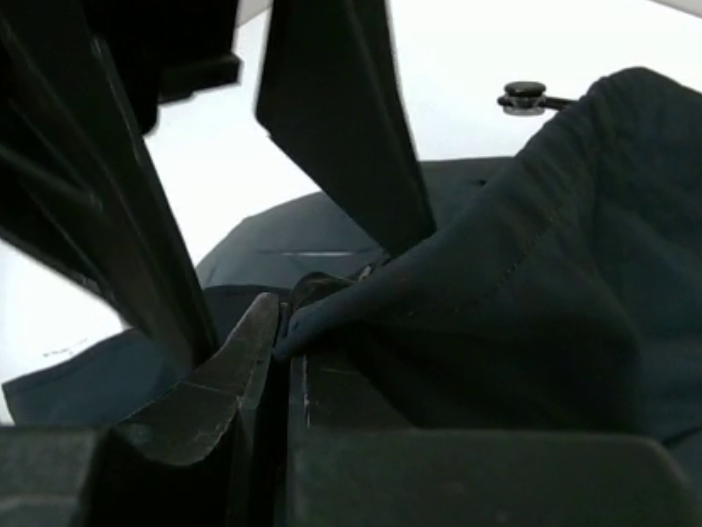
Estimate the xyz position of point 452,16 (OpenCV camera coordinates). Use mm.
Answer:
(108, -263, 701)

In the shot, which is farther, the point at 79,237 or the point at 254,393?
the point at 79,237

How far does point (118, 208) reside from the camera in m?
0.127

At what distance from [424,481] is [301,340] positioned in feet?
0.268

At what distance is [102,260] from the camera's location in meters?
0.140

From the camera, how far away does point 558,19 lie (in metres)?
0.659

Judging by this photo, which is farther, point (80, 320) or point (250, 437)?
point (80, 320)

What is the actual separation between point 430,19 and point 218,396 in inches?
26.93

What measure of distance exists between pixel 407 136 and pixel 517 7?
587mm

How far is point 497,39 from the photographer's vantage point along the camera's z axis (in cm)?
66.2

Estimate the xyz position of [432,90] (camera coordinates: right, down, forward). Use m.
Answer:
(0.078, -0.166, 0.639)

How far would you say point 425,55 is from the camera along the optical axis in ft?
2.203

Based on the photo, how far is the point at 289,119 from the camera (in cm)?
19.1

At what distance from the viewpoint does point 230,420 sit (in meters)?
0.081

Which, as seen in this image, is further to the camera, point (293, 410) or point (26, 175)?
point (26, 175)

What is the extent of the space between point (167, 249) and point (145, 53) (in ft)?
0.246

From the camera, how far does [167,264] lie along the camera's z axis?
12.8 centimetres
